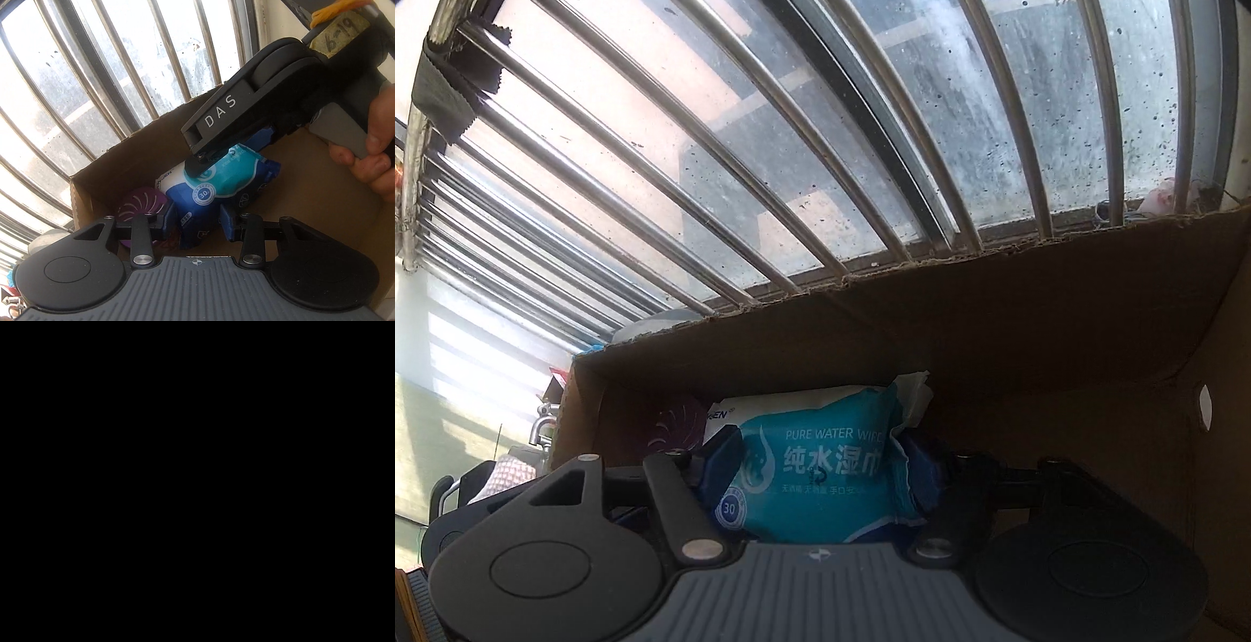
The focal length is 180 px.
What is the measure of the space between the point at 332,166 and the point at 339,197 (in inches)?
1.66

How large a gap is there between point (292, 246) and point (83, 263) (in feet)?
0.28

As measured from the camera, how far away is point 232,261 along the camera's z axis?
61mm

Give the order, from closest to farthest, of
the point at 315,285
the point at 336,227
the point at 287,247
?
the point at 315,285, the point at 287,247, the point at 336,227

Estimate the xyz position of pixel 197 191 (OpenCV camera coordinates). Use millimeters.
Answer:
(4, 21, 149)

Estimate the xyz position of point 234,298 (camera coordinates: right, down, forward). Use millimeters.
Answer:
(12, 40, 43)

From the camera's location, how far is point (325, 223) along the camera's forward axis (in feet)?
0.46

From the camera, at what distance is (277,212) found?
16.7cm

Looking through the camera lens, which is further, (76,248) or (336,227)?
(336,227)

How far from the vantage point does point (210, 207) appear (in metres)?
0.15

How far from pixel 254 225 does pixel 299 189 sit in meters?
0.12

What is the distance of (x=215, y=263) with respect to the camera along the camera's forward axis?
0.06m

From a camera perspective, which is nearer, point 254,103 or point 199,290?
point 199,290

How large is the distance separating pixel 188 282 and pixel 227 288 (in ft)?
0.04

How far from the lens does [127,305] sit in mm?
39

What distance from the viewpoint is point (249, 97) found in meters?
0.08

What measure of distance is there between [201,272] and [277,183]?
16.0 cm

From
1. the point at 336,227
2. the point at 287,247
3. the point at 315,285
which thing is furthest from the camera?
the point at 336,227

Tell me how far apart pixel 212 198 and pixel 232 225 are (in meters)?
0.05

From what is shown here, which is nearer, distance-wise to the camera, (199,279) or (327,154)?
(199,279)

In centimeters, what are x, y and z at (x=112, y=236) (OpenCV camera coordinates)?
(-4.1, 3.6, 8.2)

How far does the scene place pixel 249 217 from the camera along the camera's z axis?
10.0 cm

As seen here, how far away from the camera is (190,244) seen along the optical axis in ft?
0.50
